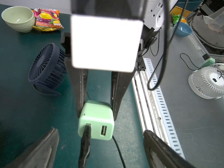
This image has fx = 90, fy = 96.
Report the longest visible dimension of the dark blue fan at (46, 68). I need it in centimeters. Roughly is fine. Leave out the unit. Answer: 17
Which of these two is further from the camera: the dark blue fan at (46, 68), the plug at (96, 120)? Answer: dark blue fan
